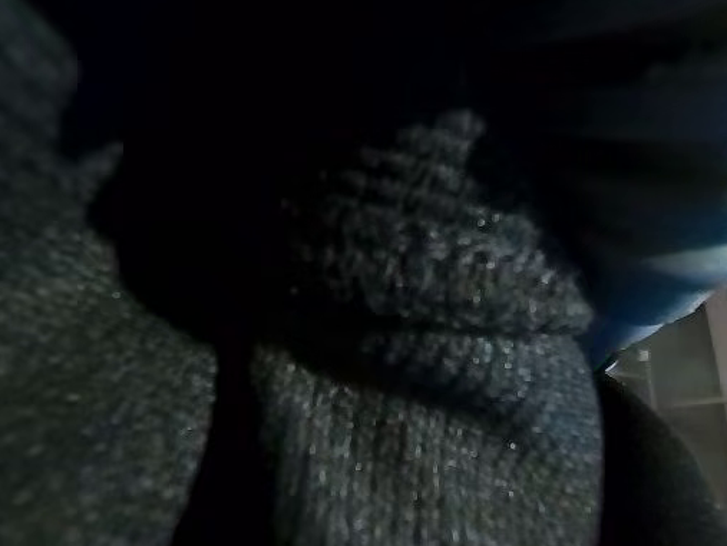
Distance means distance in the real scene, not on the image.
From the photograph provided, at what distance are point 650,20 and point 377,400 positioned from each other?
52 mm

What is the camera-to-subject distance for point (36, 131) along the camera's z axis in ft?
0.208

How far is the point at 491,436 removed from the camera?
0.170ft

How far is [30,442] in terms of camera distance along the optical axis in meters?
0.048

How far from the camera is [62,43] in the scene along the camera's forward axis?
0.065m

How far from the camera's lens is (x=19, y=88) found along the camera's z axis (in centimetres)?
6.3

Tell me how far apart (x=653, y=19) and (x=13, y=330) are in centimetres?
8.2

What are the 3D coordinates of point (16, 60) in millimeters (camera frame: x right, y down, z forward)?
(-46, -28, 63)

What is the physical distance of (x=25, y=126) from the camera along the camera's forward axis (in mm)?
63

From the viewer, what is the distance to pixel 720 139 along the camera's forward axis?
2.23 inches

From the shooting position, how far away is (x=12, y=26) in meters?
0.062

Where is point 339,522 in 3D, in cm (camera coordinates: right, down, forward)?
(-0.3, 2.7, 4.6)

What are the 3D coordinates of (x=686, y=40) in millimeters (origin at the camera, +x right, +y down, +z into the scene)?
(35, -25, 52)

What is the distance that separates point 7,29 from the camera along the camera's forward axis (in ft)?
0.203

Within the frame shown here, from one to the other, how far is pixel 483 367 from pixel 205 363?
0.033 m

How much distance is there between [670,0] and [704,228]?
0.028 m

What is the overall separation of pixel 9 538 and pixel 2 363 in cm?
2.0
